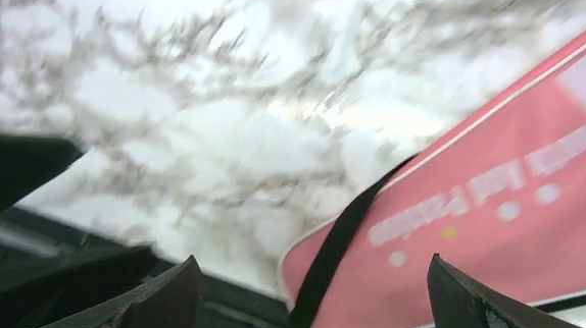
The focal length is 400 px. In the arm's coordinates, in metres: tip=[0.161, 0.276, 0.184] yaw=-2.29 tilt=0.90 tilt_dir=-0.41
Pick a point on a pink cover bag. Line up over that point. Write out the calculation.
Pink cover bag: pixel (532, 197)
Spot straight below the gripper: (391, 243)
Error right in the picture ≈ 0.089 m
Error up in the picture ≈ 0.031 m
Picture right, in the arm's axes = (cos(yaw), sin(yaw)) = (cos(-2.29), sin(-2.29)) = (-0.659, -0.752)
Picture up, in the arm's axes = (-sin(yaw), cos(yaw)) = (0.752, -0.659)
Move = error right × picture right + error up × picture up = 0.089 × (-0.659, -0.752) + 0.031 × (0.752, -0.659) = (-0.035, -0.087) m
New position = tip + move = (0.161, 0.276) + (-0.035, -0.087) = (0.126, 0.189) m
Distance to move = √((-0.035)² + (-0.087)²) = 0.094 m
Lined up before moving (within 0.02 m)? 0.094 ≥ 0.02, so no
